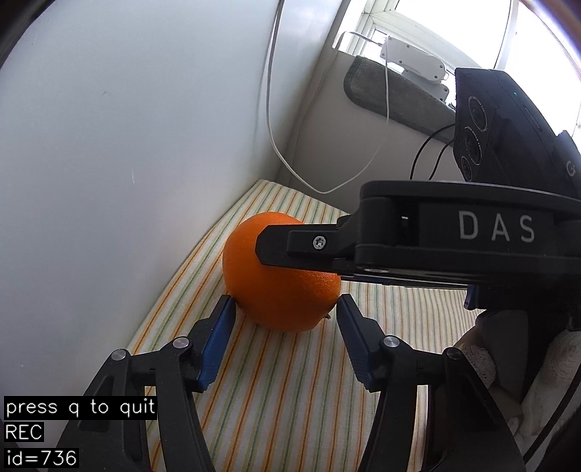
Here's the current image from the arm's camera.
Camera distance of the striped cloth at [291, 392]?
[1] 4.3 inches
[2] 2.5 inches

1

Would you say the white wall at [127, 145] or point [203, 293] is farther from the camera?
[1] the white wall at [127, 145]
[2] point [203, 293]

2

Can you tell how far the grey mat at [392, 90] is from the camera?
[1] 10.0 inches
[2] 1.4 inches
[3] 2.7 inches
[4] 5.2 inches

1

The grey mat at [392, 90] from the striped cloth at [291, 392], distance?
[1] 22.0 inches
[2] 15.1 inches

2

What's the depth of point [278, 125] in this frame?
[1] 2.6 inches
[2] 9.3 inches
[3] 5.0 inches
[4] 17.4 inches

2

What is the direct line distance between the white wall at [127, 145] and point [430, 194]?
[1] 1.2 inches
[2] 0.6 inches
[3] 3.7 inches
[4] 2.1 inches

3

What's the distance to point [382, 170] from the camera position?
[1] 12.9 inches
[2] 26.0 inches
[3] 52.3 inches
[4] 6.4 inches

1

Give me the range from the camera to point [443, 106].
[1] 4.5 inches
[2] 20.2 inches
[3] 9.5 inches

3

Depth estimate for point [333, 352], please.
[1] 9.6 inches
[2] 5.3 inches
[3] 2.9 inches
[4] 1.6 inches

2

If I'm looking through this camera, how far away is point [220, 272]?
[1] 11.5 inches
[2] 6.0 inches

2

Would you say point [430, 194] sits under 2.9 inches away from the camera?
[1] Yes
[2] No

1

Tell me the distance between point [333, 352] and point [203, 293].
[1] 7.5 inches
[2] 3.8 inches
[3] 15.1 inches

2

